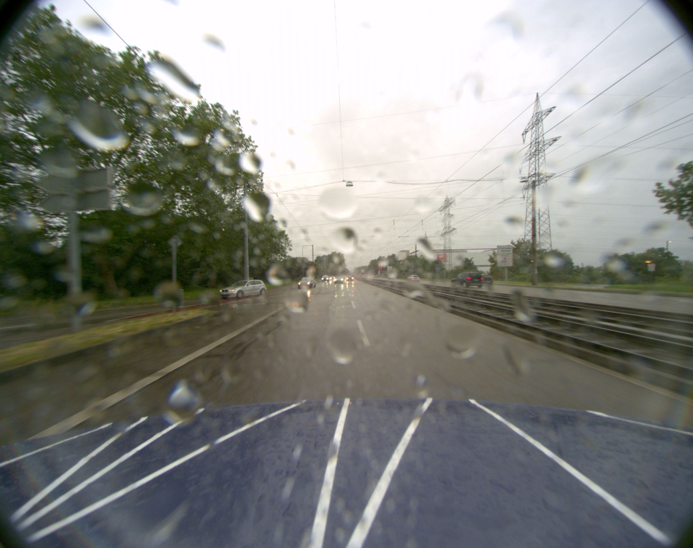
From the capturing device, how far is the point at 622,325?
7.94 meters

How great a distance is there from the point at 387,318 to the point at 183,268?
28893 millimetres

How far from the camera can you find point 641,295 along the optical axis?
1674 cm

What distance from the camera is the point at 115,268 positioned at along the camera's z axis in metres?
18.6

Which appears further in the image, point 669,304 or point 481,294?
point 481,294

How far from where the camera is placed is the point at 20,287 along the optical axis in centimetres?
1535

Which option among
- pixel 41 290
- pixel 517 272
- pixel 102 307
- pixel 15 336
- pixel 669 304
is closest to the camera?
pixel 15 336

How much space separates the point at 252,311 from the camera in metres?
12.0

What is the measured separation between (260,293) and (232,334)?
13999 mm

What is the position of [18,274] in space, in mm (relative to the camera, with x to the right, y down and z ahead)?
(-20163, -115, 14913)

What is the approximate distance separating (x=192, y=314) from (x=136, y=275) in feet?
52.6

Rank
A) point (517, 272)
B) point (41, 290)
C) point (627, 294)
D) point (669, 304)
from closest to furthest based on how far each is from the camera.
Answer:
point (669, 304)
point (41, 290)
point (627, 294)
point (517, 272)

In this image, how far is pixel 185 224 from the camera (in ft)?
68.4

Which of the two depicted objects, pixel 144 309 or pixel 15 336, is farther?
pixel 144 309

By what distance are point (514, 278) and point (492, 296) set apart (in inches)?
1321

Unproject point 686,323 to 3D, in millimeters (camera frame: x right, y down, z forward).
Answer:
(10204, 1421, 7338)

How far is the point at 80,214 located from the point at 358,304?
10.7m

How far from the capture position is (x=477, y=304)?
1288 cm

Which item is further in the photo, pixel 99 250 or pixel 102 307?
pixel 99 250

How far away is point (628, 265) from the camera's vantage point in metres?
41.8

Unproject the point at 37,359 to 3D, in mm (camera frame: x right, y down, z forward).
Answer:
(-6180, 1649, 4846)

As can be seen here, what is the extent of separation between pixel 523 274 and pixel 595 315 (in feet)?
138

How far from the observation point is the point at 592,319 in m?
8.89
